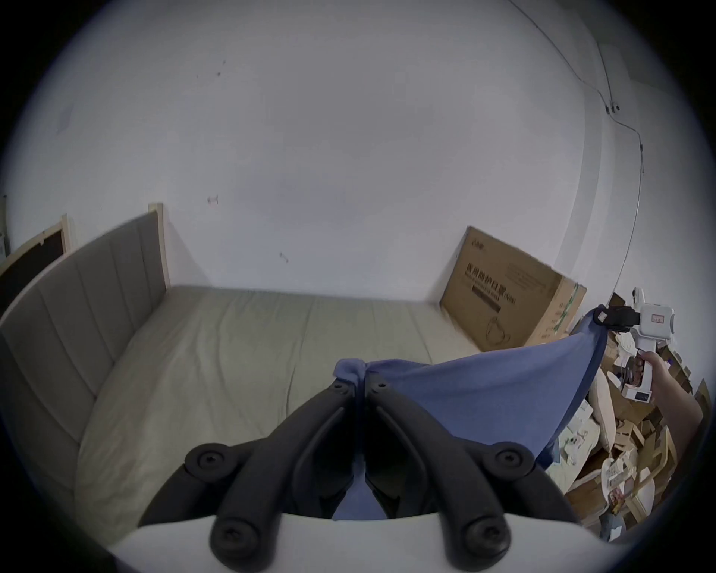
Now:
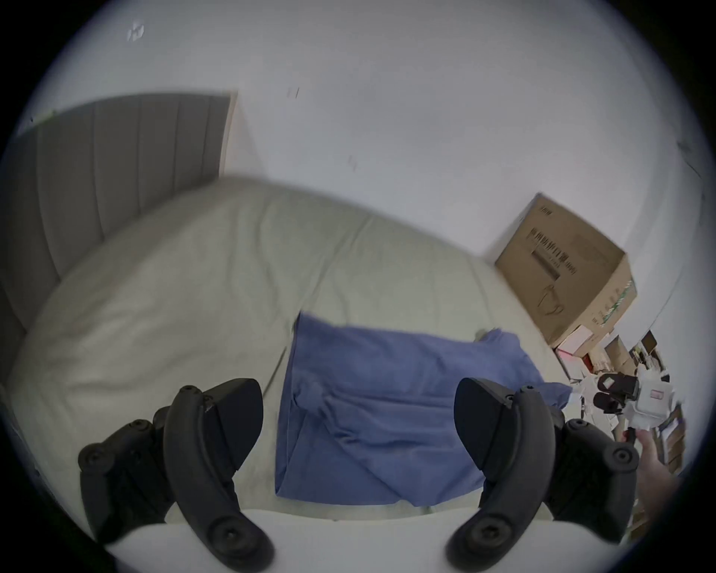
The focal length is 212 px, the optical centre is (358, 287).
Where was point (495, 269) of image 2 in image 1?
[440, 309]
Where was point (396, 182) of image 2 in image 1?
[329, 264]
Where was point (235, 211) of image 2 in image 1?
[194, 345]
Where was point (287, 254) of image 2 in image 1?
[251, 387]
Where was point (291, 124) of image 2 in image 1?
[218, 230]
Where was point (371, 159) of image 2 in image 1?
[301, 249]
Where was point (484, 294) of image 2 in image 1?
[430, 351]
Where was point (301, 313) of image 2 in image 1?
hidden
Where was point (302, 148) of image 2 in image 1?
[235, 252]
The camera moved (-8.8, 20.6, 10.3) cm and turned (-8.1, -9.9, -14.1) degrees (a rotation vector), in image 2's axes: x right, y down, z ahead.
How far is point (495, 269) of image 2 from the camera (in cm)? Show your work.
Same point in image 1: (440, 309)
Lens distortion: too large to triangulate
Depth by eye: about 99.3 cm
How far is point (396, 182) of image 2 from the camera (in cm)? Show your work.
Same point in image 1: (329, 264)
Lens distortion: too large to triangulate
Depth by eye: about 83.8 cm
